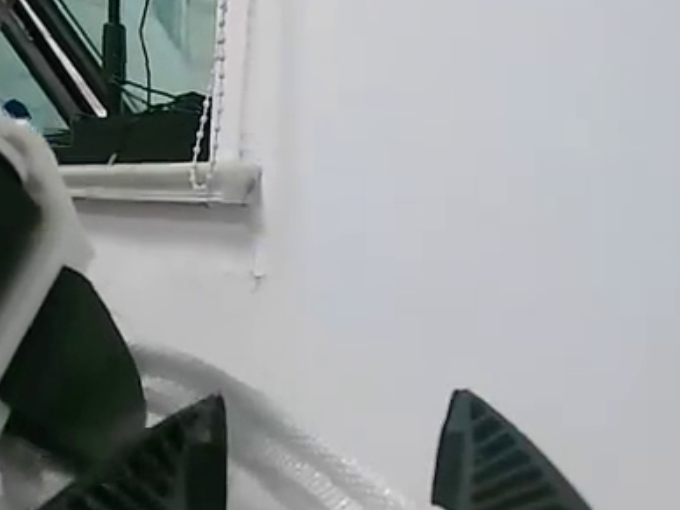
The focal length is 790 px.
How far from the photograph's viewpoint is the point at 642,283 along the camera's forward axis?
0.400 meters

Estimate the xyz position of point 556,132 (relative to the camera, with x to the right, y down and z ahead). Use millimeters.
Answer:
(114, -65, 427)

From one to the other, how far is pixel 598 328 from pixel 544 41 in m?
0.155

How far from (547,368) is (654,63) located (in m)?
0.163

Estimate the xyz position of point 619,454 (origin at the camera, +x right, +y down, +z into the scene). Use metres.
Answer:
(0.140, 0.101, 0.407)

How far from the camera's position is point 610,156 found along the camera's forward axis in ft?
1.344

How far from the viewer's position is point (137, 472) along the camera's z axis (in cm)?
10.5

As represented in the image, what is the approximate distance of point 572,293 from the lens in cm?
42.3

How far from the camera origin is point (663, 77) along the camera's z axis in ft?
1.283

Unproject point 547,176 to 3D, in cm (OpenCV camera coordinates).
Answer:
(11.1, -4.2, 43.1)

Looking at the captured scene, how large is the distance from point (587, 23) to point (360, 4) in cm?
15.9

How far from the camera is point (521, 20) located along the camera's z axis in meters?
0.439

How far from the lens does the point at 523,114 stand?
17.24 inches

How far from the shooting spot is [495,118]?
44.8cm

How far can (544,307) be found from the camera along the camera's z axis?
1.418 ft
